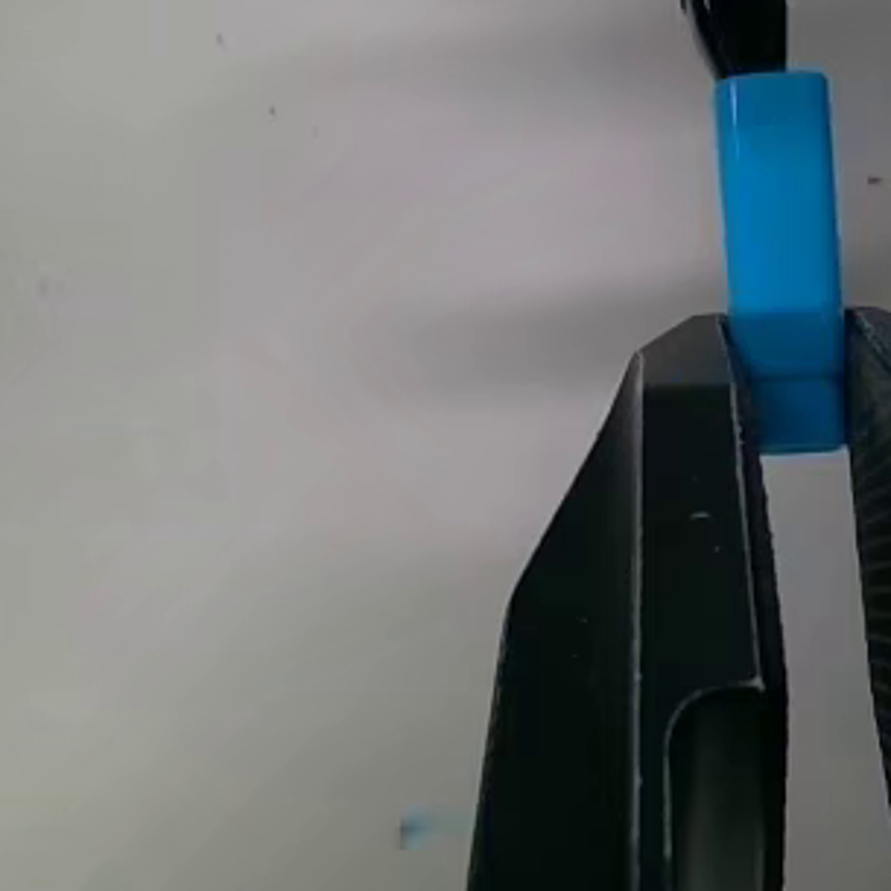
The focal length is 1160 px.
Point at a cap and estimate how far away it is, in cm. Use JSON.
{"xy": [775, 226], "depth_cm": 9.9}
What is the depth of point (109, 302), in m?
0.167
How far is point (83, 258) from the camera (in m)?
0.168
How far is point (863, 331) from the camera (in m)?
0.091
